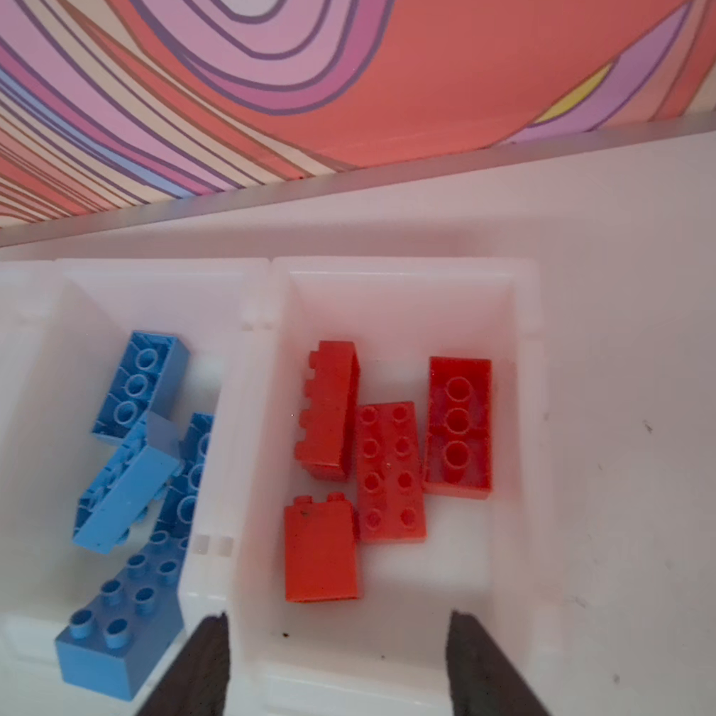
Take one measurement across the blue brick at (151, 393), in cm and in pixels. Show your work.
Physical size ≈ 3.9 cm
Opposite edges: (114, 378), (173, 402)
Apparent size = √((173 − 114)² + (402 − 378)²) = 64 px
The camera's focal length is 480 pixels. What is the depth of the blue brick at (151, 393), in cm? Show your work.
Depth = focal length × physical size / apparent size = 480 × 3.9 / 64 = 29.2 cm
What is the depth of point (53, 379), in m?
0.241
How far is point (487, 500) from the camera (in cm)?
23.8
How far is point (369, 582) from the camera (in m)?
0.232
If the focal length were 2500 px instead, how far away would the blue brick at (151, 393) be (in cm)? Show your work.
Depth = focal length × physical size / apparent size = 2500 × 3.9 / 64 = 152.3 cm
